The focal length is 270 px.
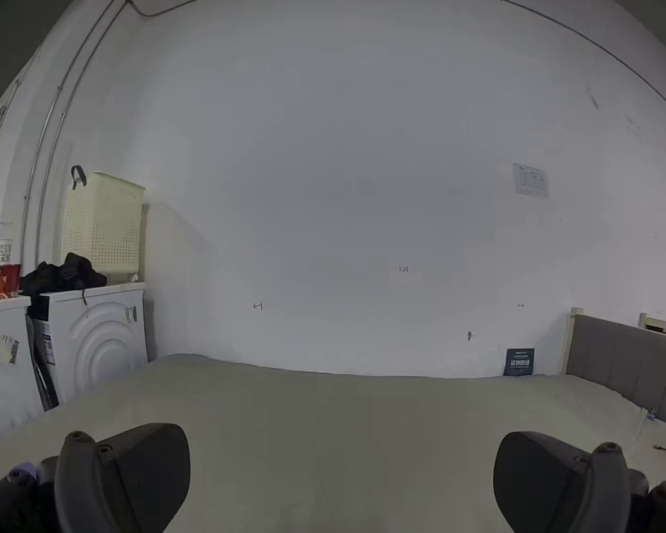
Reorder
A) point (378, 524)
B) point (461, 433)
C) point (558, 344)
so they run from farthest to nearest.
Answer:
point (558, 344)
point (461, 433)
point (378, 524)

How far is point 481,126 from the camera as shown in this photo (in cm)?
113.9

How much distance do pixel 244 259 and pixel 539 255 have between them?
1.42 meters

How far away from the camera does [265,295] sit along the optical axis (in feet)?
3.95

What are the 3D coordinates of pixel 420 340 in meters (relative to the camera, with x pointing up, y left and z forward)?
(-0.320, -0.388, 1.129)

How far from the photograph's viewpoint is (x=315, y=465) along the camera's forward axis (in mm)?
481

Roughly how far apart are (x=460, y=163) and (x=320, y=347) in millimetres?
1076

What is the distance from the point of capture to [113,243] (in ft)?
3.25

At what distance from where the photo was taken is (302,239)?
1196mm

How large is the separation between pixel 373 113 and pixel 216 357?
1407 mm

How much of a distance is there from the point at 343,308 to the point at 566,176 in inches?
55.85

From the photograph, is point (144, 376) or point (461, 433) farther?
point (144, 376)

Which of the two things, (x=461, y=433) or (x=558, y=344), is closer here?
(x=461, y=433)

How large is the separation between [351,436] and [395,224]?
0.86m

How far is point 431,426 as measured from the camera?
2.122 ft

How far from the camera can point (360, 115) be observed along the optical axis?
1.20 m

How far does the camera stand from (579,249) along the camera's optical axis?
3.493ft

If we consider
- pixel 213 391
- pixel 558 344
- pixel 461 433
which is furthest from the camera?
pixel 558 344

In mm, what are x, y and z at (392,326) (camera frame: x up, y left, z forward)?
(-259, -258, 1143)

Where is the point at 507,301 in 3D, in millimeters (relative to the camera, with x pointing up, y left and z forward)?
(-142, -818, 1101)

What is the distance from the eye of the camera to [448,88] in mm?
1160

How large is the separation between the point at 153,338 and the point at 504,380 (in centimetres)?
178.3

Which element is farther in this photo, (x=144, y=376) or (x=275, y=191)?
(x=275, y=191)
